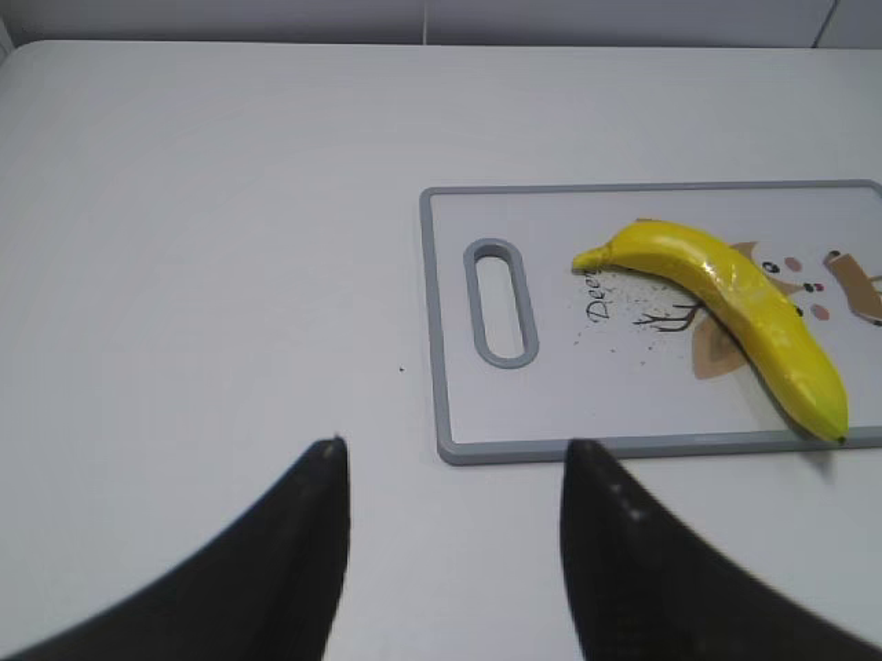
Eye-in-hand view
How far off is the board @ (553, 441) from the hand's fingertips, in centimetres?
~26.7 cm

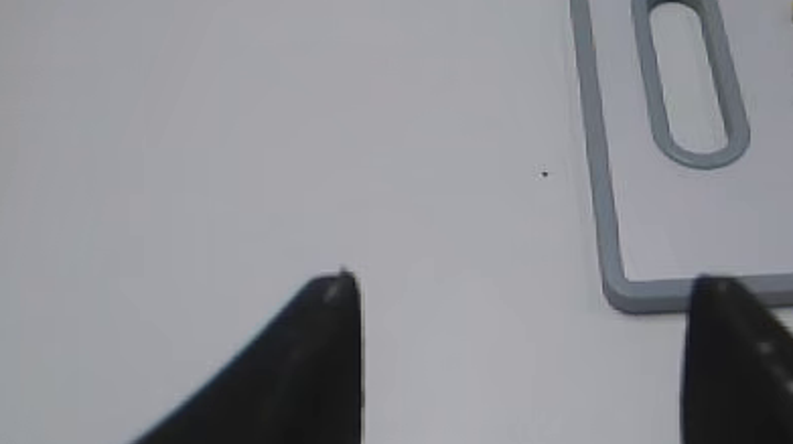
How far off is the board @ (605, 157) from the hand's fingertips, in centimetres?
~29.4 cm

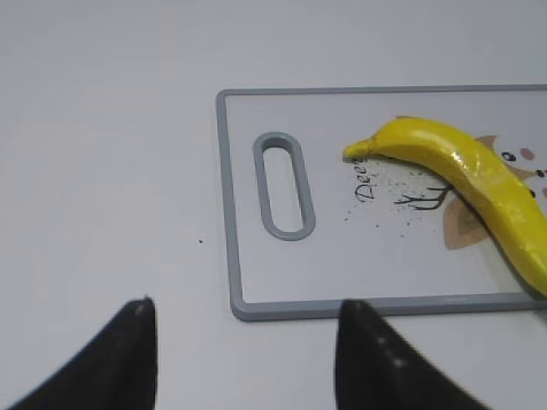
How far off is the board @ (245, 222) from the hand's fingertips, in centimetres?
~29.8 cm

